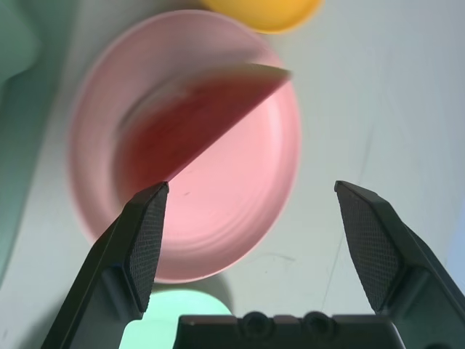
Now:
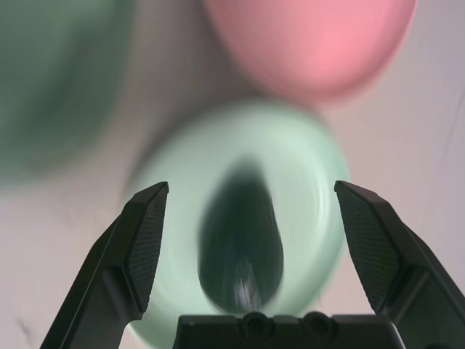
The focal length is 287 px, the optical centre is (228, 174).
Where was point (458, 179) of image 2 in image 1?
[339, 294]
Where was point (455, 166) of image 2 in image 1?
[335, 284]
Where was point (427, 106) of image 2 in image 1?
[307, 245]
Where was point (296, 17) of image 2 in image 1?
[180, 208]
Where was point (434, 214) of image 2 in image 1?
hidden
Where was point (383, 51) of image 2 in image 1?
[260, 224]
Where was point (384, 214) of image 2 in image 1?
on the gripper
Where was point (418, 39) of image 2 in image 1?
[296, 199]
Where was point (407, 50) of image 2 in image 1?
[286, 209]
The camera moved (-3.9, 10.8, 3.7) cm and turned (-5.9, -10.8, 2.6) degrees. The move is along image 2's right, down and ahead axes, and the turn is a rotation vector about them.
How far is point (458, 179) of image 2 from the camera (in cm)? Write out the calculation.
Match in image 1: (339, 294)
Lens distortion: small
With the camera's turn undone = (339, 294) rotated by (5.9, 10.8, -2.6) degrees = (406, 264)
Parallax in y = 264 - 179 = 85 px
Pixels from centre = 264 - 174 = 90 px
Depth = (focal length · move down - pixels from centre · move ahead) / parallax = (287 · 10.8 - 90 · 3.7) / 85 = (3099.6 - 333) / 85 = 2766.6 / 85 = 32.5 cm
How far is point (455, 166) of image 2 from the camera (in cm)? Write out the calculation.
Match in image 1: (335, 284)
Lens distortion: small
With the camera's turn undone = (335, 284) rotated by (5.9, 10.8, -2.6) degrees = (402, 253)
Parallax in y = 253 - 166 = 87 px
Pixels from centre = 253 - 174 = 79 px
Depth = (focal length · move down - pixels from centre · move ahead) / parallax = (287 · 10.8 - 79 · 3.7) / 87 = (3099.6 - 292.3) / 87 = 2807.3 / 87 = 32.3 cm
